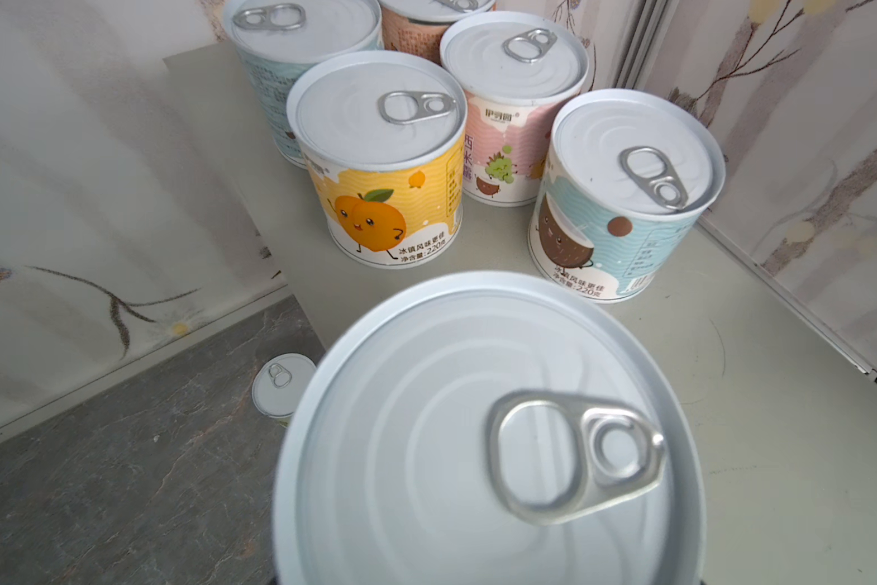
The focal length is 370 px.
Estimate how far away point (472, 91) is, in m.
0.173
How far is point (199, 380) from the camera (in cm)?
50.6
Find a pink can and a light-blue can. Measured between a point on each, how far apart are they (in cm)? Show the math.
Pink can: pixel (514, 59), depth ≈ 18.9 cm
Light-blue can: pixel (633, 178), depth ≈ 15.5 cm
Gap in the image plane ≈ 8.2 cm
Depth gap = 18.9 - 15.5 = 3.4 cm
Distance = √(gap in the image plane² + depth gap²) = √(8.2² + 3.4²) = 8.9 cm
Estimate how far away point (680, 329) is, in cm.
19.3
